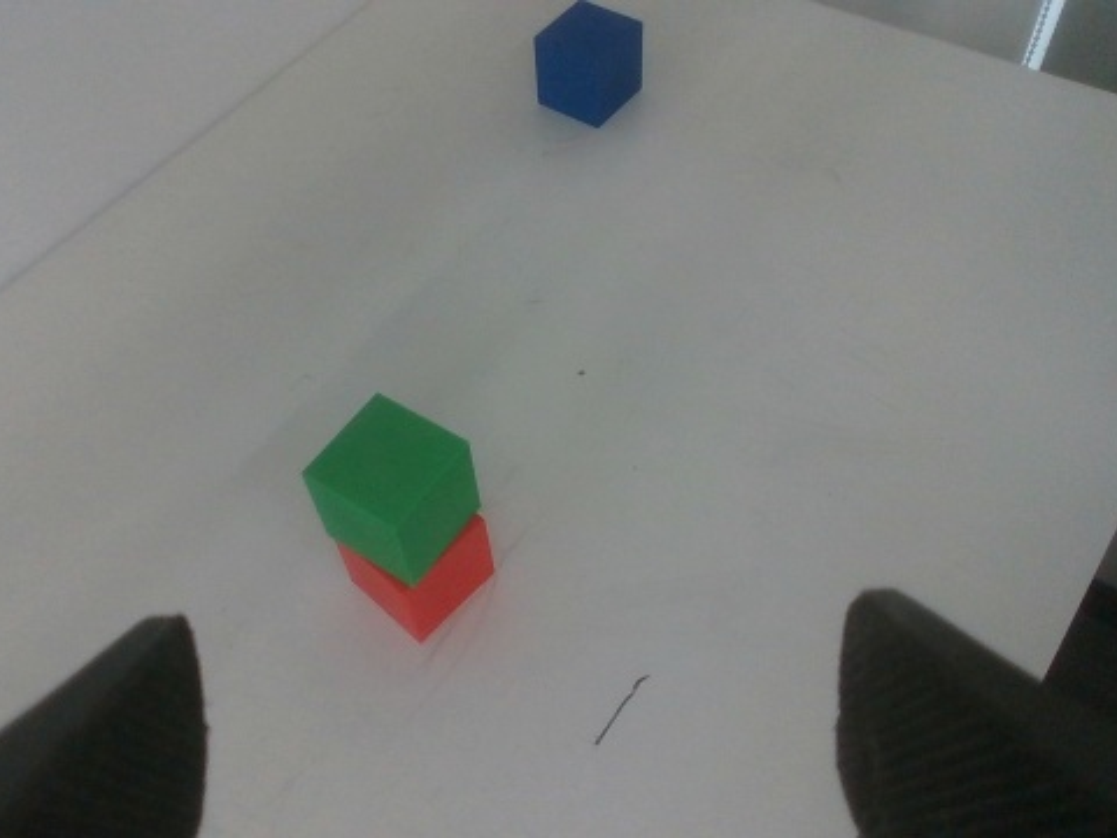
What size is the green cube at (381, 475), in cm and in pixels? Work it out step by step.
Physical size ≈ 6.5 cm
Opposite edges: (335, 438), (455, 534)
Size in pixels = √((455 − 335)² + (534 − 438)²) = 154 px
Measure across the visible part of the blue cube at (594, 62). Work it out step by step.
Physical size ≈ 7.2 cm
Opposite edges: (536, 62), (641, 62)
Size in pixels = 641 − 536 = 105 px
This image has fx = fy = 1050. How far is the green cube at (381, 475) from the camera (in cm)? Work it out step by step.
Depth = focal length × physical size ÷ size in pixels = 1050 × 6.5 ÷ 154 = 44.3 cm
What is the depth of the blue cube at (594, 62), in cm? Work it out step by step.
Depth = focal length × physical size ÷ size in pixels = 1050 × 7.2 ÷ 105 = 72.0 cm
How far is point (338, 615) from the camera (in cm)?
53.1
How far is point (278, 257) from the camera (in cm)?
71.3
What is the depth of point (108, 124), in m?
0.679
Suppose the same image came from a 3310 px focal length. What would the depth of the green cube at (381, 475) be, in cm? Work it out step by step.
Depth = focal length × physical size ÷ size in pixels = 3310 × 6.5 ÷ 154 = 139.7 cm
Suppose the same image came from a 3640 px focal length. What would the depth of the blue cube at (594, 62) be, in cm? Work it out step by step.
Depth = focal length × physical size ÷ size in pixels = 3640 × 7.2 ÷ 105 = 249.6 cm
